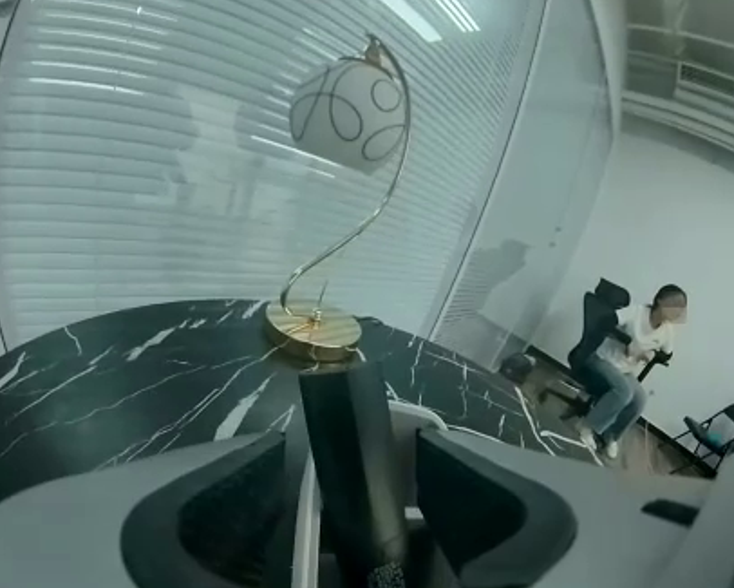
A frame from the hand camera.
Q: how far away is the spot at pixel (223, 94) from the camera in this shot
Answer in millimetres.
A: Approx. 301 millimetres.
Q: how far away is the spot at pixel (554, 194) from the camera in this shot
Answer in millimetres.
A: Approx. 1236 millimetres.
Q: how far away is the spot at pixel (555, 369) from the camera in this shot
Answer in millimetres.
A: Approx. 2374 millimetres.
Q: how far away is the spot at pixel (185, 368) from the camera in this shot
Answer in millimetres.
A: Approx. 256 millimetres.
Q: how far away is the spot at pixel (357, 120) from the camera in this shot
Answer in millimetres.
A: Approx. 231 millimetres.
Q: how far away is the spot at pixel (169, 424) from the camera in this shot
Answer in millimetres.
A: Approx. 190 millimetres.
